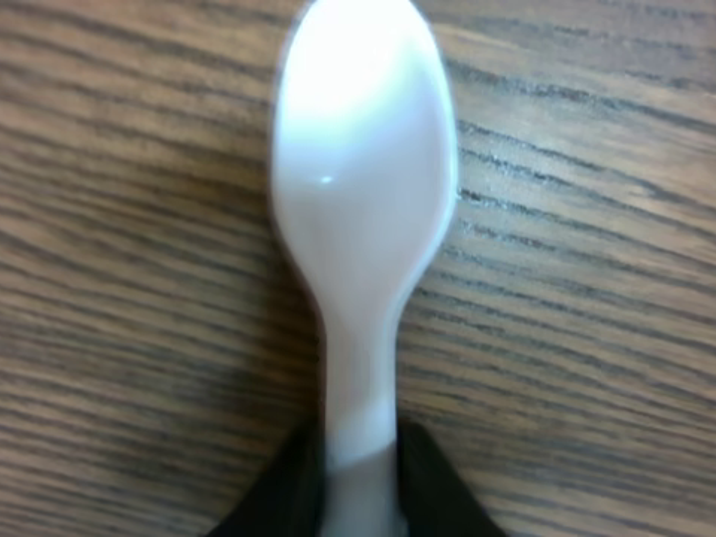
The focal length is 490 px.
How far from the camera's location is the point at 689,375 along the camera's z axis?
95 mm

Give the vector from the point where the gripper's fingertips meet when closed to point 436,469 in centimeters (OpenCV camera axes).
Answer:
(1.2, -0.3, -2.1)

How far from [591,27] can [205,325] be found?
3.69 inches

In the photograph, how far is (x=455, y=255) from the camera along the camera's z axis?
9.4 cm

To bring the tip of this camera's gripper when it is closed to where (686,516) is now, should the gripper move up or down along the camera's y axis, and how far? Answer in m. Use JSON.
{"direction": "down", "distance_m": 0.017}

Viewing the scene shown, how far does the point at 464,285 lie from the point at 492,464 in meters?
0.037

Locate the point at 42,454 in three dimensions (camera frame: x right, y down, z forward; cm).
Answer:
(-6.4, 3.8, 9.8)

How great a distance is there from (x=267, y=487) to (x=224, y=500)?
1.52 inches

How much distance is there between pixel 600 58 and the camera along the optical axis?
0.091m

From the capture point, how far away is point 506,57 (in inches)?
3.58

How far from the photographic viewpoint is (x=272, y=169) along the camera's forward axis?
9.3 centimetres

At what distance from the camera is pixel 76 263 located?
95mm

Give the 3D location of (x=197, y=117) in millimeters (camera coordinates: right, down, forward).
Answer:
(-31, -29, 93)

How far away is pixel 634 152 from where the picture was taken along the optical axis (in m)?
0.092

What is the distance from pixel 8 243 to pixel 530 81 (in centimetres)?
10.6

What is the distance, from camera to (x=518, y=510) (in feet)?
0.321

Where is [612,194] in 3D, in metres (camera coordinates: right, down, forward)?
(0.049, -0.014, 0.093)

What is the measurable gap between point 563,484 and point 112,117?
115 millimetres

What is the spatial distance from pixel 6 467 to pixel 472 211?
0.107m

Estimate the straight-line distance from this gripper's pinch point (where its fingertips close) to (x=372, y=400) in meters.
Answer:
0.011

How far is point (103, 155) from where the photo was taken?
94mm

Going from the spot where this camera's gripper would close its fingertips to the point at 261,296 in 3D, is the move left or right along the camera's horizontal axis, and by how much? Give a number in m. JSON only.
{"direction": "left", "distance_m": 0.019}
